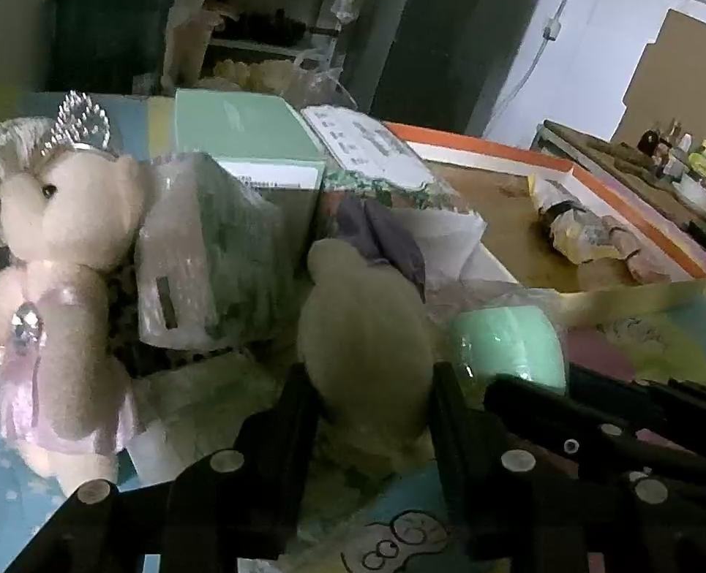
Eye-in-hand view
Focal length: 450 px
From where the picture was taken, the spot at pixel [575, 123] is about one hundred seventy-six centimetres away.
Ranking the cream plush toy near [363, 325] and the spot at pixel [356, 35] by depth, the farther comes out as the spot at pixel [356, 35].
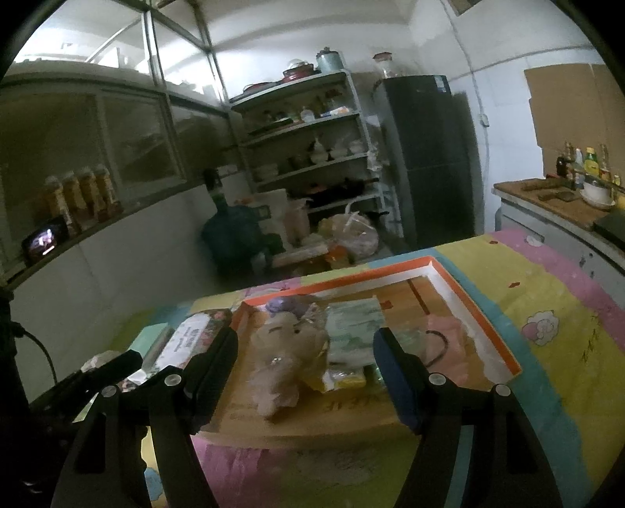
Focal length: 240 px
From where the picture was taken, the spot at pixel [327, 81] is about one hundred sixty centimetres away.
Ranking the spot at pixel [334, 78] and the pale green soft packet near [353, 328] by depth, the farther comes out as the spot at pixel [334, 78].
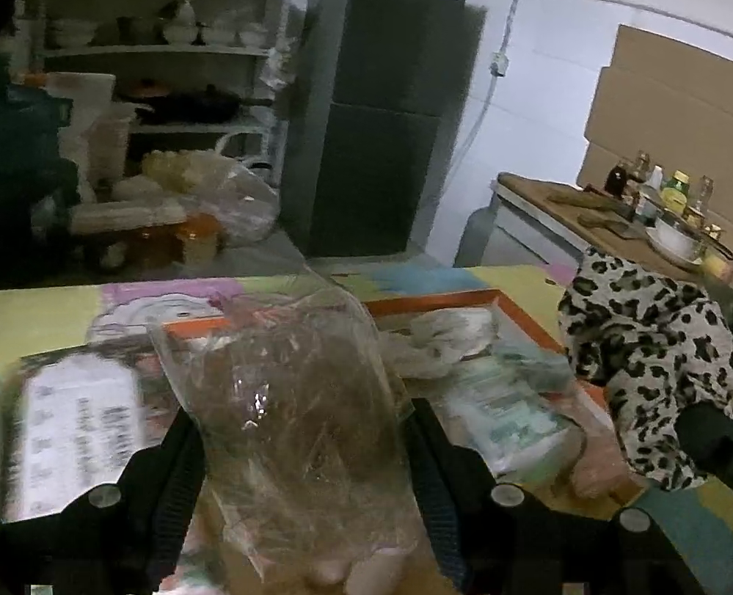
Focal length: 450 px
From where the picture was taken, the white shelf rack near [173, 7] is about one hundred fifty-two centimetres away.
Ranking the dark fridge near [385, 95] and the cloth near [649, 359] by depth, the farther comes out as the dark fridge.
